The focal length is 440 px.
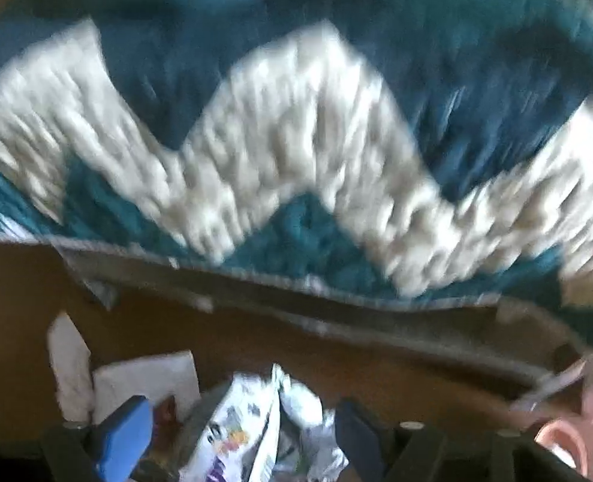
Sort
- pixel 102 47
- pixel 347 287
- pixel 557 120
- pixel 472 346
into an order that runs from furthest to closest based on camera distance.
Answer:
1. pixel 472 346
2. pixel 347 287
3. pixel 102 47
4. pixel 557 120

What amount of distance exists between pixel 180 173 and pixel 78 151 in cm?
6.7

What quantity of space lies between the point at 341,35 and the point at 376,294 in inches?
7.02

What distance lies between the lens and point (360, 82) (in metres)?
0.195

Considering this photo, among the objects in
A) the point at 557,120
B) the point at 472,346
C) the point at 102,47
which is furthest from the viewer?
the point at 472,346

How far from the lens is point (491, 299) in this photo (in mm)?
304

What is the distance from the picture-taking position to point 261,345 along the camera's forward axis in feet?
1.701

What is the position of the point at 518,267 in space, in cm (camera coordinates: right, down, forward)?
(13.7, 1.2, 24.9)

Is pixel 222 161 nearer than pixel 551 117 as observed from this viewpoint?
No

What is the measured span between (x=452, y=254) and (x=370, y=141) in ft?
0.308

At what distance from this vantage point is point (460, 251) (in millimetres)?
250

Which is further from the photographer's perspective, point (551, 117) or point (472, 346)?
point (472, 346)

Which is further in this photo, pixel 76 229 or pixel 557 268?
pixel 76 229

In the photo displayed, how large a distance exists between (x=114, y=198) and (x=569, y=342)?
42.9 cm

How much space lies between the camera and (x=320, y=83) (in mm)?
197

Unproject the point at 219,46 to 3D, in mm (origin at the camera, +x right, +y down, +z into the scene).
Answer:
(-36, -100, 209)

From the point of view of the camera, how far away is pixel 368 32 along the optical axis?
8.46 inches

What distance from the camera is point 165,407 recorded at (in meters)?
0.468

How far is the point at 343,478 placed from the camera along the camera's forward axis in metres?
0.436

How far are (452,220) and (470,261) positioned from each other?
0.132ft

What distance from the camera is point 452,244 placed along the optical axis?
24.7 cm

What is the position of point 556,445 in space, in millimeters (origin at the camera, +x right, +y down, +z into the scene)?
(319, 228, 421)

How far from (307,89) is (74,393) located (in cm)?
47.1
